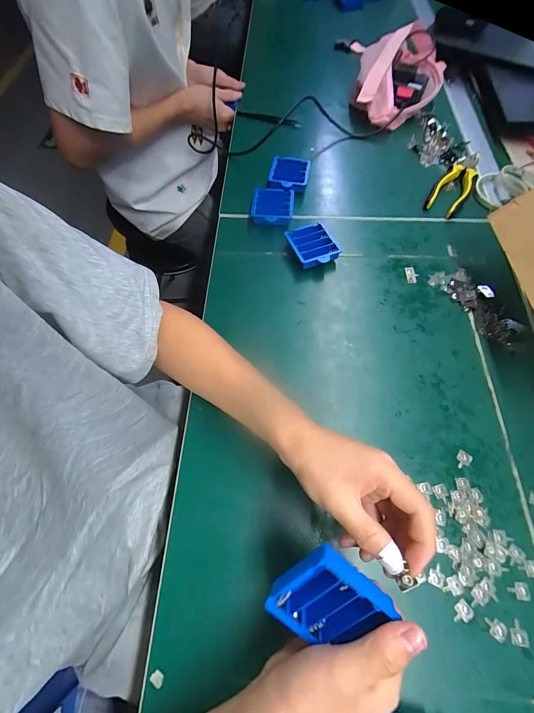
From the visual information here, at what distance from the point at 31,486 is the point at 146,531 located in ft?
0.65

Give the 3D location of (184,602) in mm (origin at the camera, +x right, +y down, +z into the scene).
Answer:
(-82, 245, 298)

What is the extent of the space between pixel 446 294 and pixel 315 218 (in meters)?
0.23

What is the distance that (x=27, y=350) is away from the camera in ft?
0.68

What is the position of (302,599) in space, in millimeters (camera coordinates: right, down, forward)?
(25, 170, 210)

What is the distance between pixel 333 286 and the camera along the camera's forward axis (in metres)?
0.44

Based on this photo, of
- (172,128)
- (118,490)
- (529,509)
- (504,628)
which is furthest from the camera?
(172,128)

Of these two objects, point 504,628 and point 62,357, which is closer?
point 62,357

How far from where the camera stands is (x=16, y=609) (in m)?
0.25

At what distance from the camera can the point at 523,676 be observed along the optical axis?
263 millimetres

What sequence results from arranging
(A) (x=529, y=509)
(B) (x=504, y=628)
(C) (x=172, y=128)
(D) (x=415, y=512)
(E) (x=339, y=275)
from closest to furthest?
(D) (x=415, y=512) → (B) (x=504, y=628) → (A) (x=529, y=509) → (E) (x=339, y=275) → (C) (x=172, y=128)

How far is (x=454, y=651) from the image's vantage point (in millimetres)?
272

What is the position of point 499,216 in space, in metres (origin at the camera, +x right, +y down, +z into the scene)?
(0.286, -0.172, 0.370)

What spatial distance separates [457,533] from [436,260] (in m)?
0.36

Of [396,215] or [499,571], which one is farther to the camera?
[396,215]

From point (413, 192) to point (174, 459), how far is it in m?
0.58

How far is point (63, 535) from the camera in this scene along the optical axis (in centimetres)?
29.0

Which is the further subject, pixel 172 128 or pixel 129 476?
pixel 172 128

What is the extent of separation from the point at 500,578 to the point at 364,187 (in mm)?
572

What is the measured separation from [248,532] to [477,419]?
0.30 meters

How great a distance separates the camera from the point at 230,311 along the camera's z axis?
1.407 ft

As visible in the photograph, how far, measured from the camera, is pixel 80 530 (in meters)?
0.33

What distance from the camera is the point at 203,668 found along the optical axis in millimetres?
268
